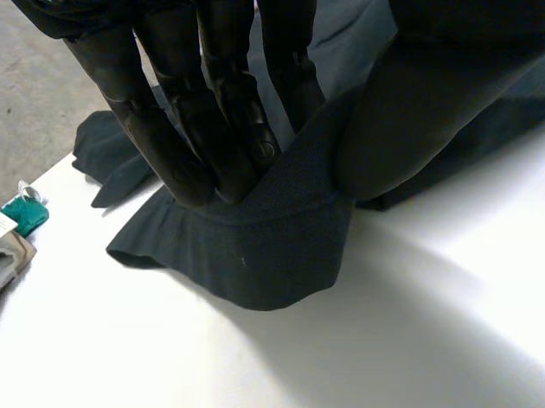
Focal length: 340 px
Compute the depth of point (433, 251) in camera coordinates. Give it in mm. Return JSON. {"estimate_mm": 172}
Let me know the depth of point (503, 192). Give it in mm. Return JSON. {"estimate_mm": 180}
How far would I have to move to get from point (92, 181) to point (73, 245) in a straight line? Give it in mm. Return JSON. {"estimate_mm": 137}
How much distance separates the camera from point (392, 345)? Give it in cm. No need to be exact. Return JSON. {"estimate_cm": 15}
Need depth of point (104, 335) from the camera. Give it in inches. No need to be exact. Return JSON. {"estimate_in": 9}
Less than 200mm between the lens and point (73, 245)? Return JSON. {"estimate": false}
